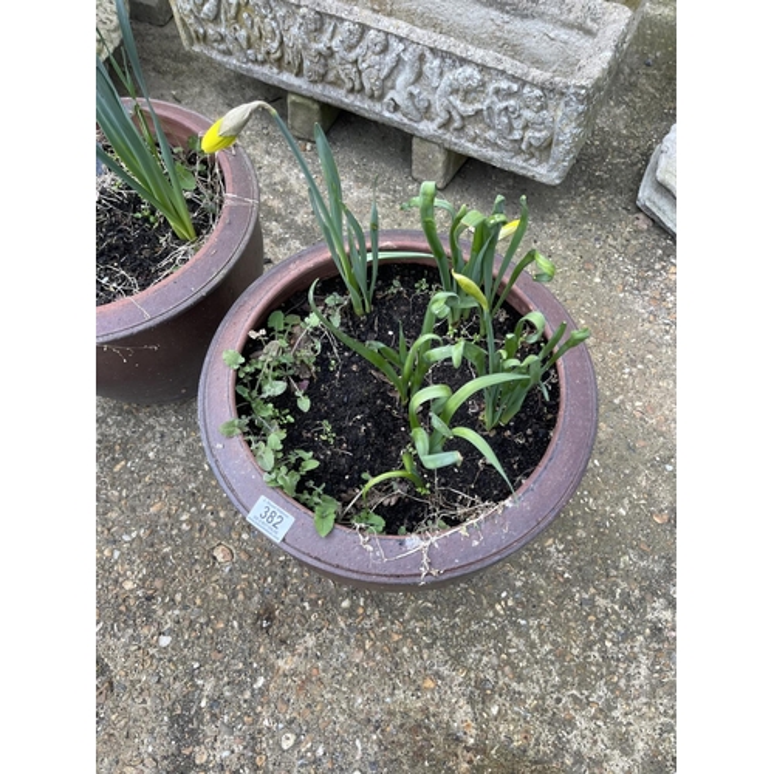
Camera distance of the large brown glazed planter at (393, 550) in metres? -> 1.03
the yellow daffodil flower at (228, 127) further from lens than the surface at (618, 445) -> no
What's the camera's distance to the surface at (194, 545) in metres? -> 1.40
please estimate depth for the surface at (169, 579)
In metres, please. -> 1.37
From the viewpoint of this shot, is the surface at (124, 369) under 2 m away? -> yes
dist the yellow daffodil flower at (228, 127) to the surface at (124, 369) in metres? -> 0.42
